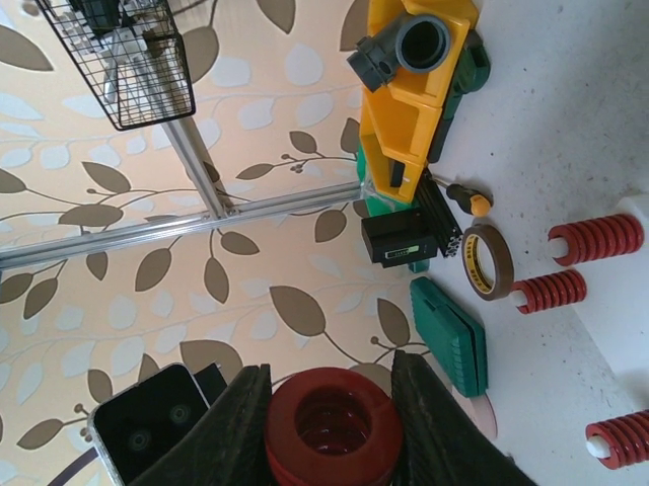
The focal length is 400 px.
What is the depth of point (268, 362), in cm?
80.5
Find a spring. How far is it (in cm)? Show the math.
Pixel: (560, 289)
Opposite edges: (512, 299), (585, 283)
Apparent size = sqrt((585 - 512)**2 + (299 - 283)**2) = 75 px
Physical size ~ 6.1 cm
Distance from the camera = focal length * physical size / apparent size = 400 * 6.1 / 75 = 32.5 cm
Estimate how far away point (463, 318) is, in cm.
60.9
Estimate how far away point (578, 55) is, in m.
0.308
